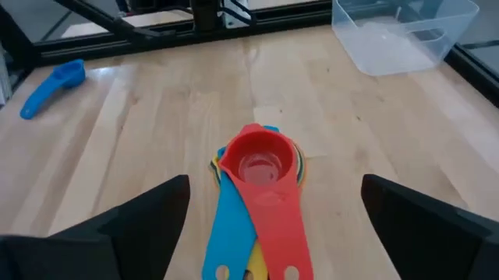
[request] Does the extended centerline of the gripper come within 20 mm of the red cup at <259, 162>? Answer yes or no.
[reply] No
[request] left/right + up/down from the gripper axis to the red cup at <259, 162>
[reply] Left by 3 mm, then down by 41 mm
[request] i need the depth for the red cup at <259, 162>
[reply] 227 mm
